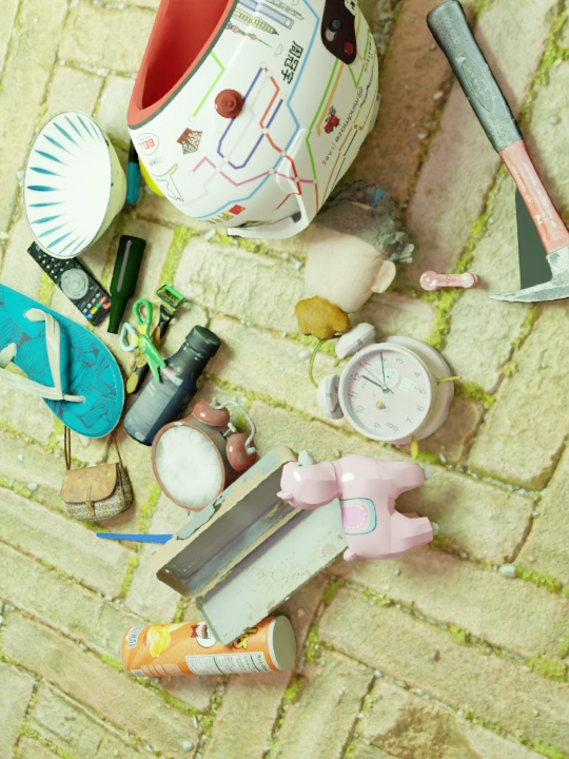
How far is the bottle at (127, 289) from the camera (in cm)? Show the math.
Endpoints: (134, 236), (112, 333)
True size ≈ 12.3 cm
Size in the image = √((134 − 112)² + (333 − 236)²) = 99 px
Focal length ≈ 970 px
Distance from the camera = focal length × true size ÷ size in the image = 970 × 12.3 ÷ 99 = 120.5 cm
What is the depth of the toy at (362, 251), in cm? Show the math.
Endpoints: (395, 204), (297, 324)
True size ≈ 16.6 cm
Size in the image = √((395 − 297)² + (324 − 204)²) = 155 px
Distance from the camera = focal length × true size ÷ size in the image = 970 × 16.6 ÷ 155 = 103.9 cm
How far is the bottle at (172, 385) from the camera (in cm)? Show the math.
Endpoints: (210, 330), (133, 439)
True size ≈ 16.1 cm
Size in the image = √((210 − 133)² + (439 − 330)²) = 133 px
Distance from the camera = focal length × true size ÷ size in the image = 970 × 16.1 ÷ 133 = 117.4 cm
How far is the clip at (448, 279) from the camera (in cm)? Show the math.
Endpoints: (419, 281), (478, 281)
True size ≈ 6.1 cm
Size in the image = 478 − 419 = 59 px
Distance from the camera = focal length × true size ÷ size in the image = 970 × 6.1 ÷ 59 = 100.3 cm
